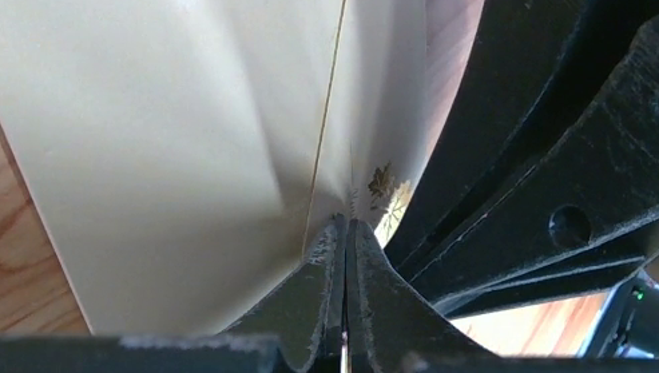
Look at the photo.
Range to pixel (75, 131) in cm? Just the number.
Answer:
9.4
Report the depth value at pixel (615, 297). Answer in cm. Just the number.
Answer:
53.0
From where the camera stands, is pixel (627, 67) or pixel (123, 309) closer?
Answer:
pixel (627, 67)
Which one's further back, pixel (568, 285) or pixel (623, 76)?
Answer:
pixel (568, 285)
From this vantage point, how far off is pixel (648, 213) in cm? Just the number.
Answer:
8.9
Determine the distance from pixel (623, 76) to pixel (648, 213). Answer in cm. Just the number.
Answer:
2.3
